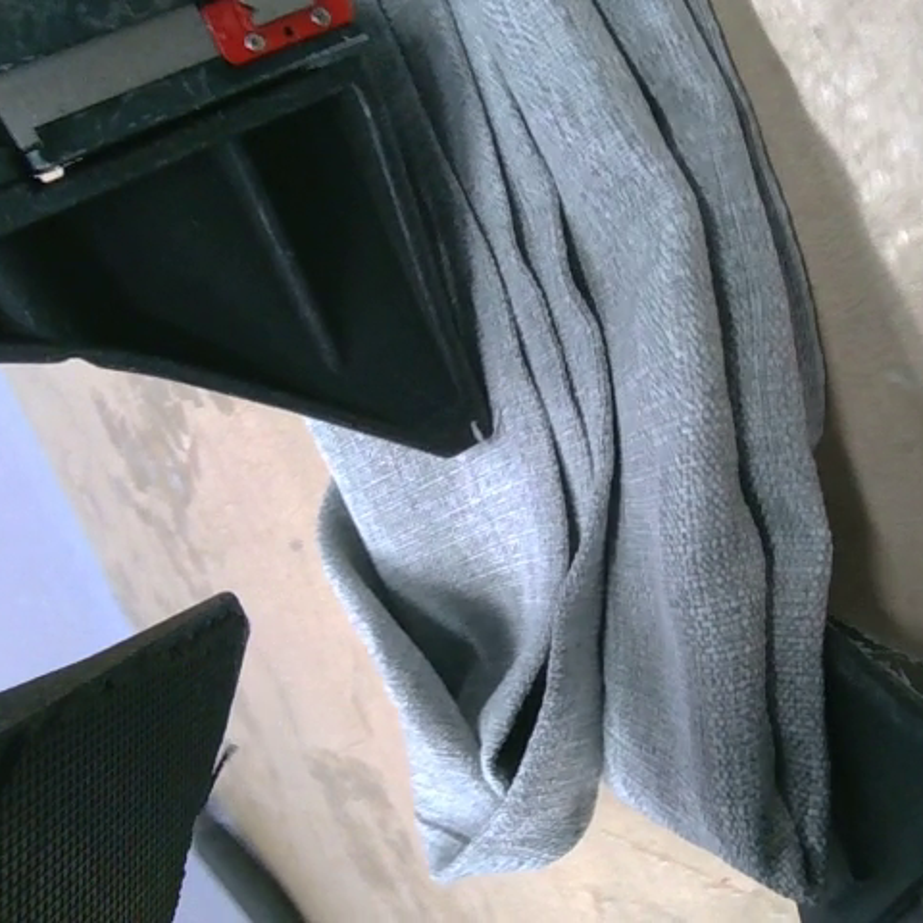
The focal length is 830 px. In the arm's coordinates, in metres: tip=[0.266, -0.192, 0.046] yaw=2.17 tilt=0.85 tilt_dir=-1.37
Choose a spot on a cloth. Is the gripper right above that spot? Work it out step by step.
Cloth: pixel (579, 572)
Spot straight below the gripper: (546, 584)
Gap right in the picture ≈ 0.006 m
Gap up in the picture ≈ 0.005 m
Picture right, in the arm's axes = (cos(yaw), sin(yaw)) = (cos(2.17), sin(2.17)) = (-0.564, 0.826)
Picture up, in the arm's axes = (-sin(yaw), cos(yaw)) = (-0.826, -0.564)
Move = gap right × picture right + gap up × picture up = 0.006 × (-0.564, 0.826) + 0.005 × (-0.826, -0.564) = (-0.008, 0.002) m
Goal = tip + move = (0.266, -0.192) + (-0.008, 0.002) = (0.258, -0.190) m
Length of the move = √((-0.008)² + 0.002²) = 0.008 m
Lined up (within 0.02 m)? 0.008 < 0.02, so yes
